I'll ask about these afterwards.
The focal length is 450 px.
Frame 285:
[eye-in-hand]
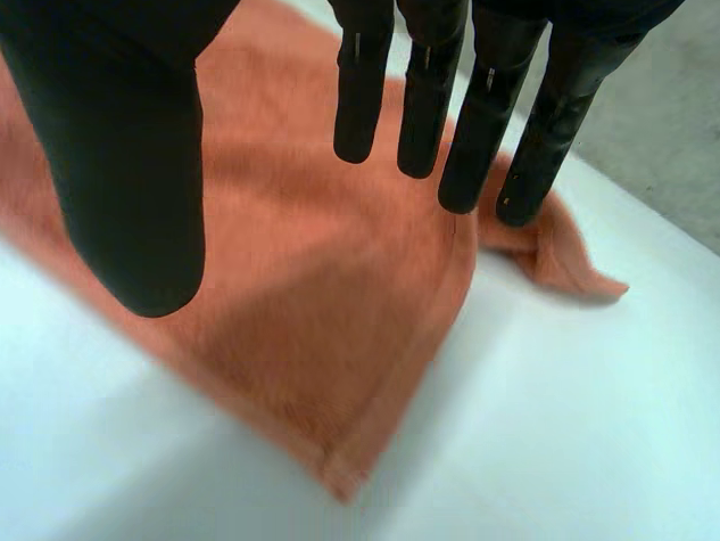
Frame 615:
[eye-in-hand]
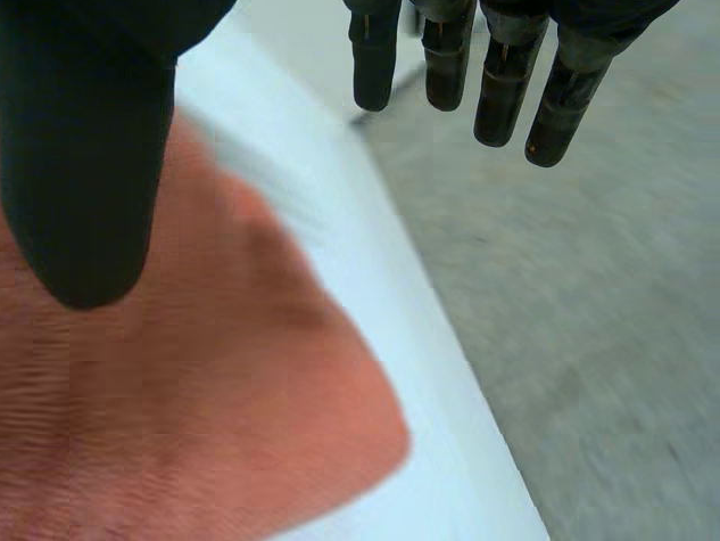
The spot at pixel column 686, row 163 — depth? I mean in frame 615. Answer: That's 56.0 cm.
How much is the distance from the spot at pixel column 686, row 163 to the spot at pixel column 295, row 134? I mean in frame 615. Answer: Roughly 49.4 cm in a straight line.
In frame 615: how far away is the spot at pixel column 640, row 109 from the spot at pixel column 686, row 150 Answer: Around 8.5 cm, point to point.
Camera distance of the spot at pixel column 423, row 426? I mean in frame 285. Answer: 18.5 cm from the camera.
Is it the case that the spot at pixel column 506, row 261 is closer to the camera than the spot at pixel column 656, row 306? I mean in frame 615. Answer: no
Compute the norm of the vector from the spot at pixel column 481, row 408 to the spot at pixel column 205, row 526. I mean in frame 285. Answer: Around 12.2 cm, point to point.
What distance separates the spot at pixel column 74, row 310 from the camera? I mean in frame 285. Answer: Roughly 16.9 cm.
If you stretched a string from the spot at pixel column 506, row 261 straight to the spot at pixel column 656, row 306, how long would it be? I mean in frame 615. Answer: Approximately 19.3 cm.
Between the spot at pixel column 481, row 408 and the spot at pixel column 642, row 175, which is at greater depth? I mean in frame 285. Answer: I'd go with the spot at pixel column 642, row 175.
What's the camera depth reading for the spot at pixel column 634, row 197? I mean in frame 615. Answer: That's 58.3 cm.
